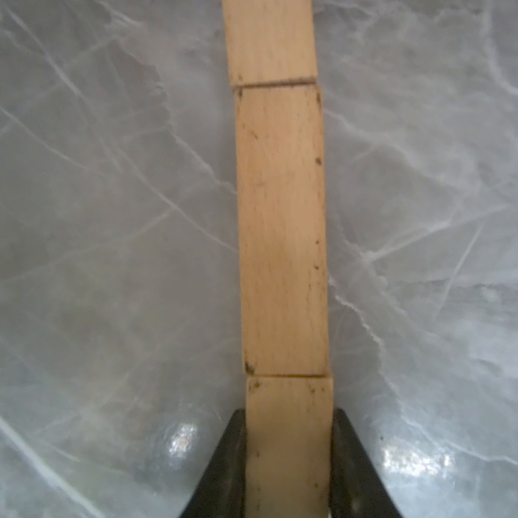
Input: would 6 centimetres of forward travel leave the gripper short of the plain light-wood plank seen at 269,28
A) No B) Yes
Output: A
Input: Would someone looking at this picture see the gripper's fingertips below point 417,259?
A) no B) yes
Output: B
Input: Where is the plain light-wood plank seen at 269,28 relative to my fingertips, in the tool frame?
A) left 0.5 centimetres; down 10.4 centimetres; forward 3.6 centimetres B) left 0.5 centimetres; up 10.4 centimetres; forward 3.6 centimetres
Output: B
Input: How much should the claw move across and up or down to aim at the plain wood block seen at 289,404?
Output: right 0.1 centimetres; up 1.7 centimetres
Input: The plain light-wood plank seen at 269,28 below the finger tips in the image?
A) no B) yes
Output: A
